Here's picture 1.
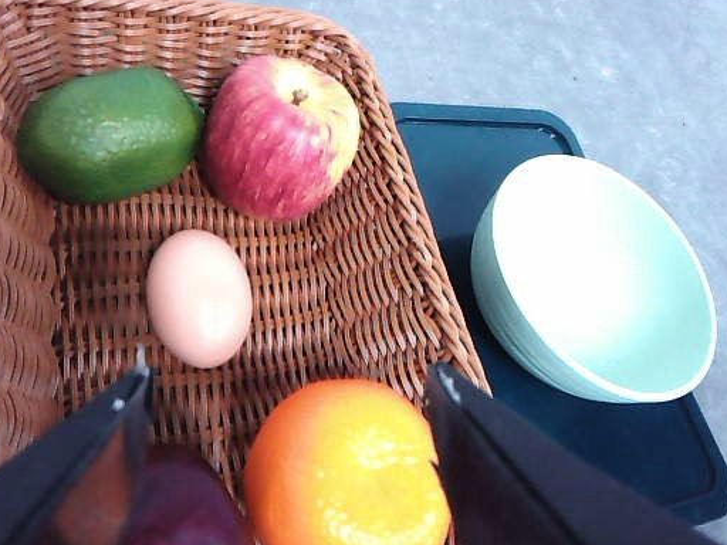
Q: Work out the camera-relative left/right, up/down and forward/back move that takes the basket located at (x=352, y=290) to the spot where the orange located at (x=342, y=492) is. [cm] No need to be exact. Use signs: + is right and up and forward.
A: (-1, -6, -9)
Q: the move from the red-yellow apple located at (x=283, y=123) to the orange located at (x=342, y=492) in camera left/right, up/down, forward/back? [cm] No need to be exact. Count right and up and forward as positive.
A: (+2, -13, -5)
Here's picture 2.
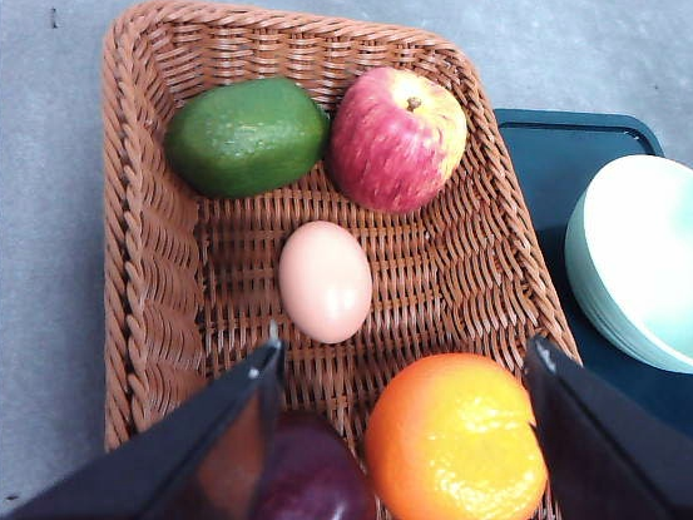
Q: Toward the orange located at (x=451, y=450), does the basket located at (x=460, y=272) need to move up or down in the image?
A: down
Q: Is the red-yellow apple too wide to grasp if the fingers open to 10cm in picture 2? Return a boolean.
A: False
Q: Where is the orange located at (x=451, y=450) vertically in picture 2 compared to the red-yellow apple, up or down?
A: down
